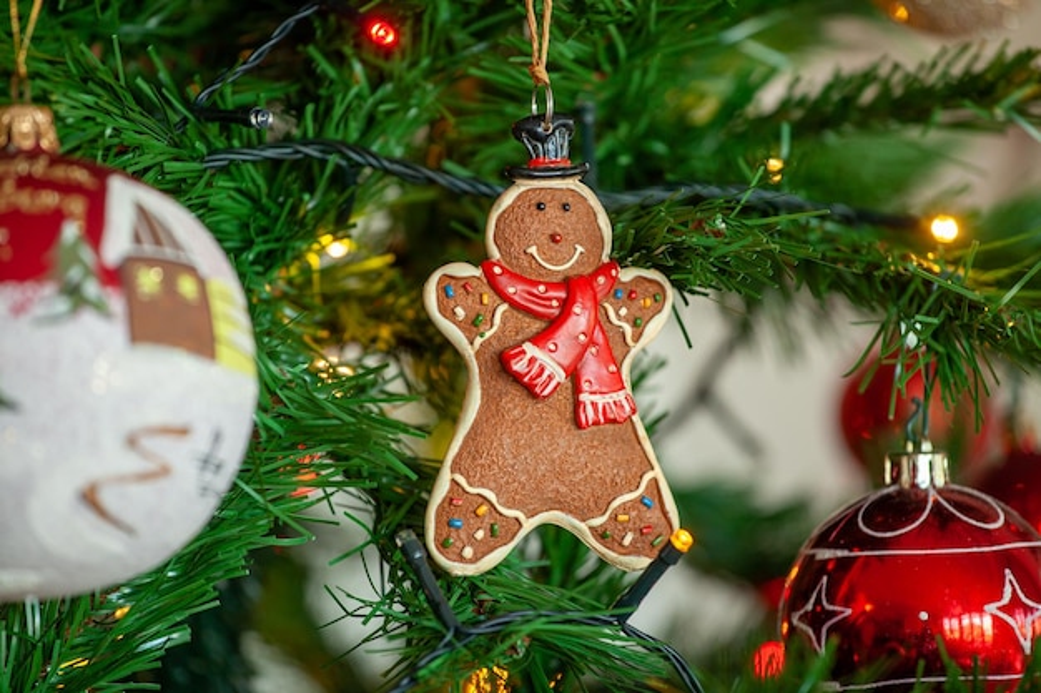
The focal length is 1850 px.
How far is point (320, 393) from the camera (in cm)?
42.5
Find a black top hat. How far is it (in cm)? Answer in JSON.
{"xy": [546, 148], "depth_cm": 42.3}
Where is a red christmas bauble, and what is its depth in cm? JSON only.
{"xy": [892, 431], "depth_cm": 57.1}
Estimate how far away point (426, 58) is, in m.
0.475
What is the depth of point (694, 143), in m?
0.534
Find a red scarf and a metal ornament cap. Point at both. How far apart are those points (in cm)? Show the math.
Red scarf: pixel (566, 341), depth ≈ 41.4 cm
Metal ornament cap: pixel (917, 467), depth ≈ 44.8 cm
Gap across the image ≈ 9.1 cm
Depth gap = 44.8 - 41.4 = 3.4 cm
Total distance = sqrt(gap across the image^2 + depth gap^2) = sqrt(9.1^2 + 3.4^2) = 9.7 cm
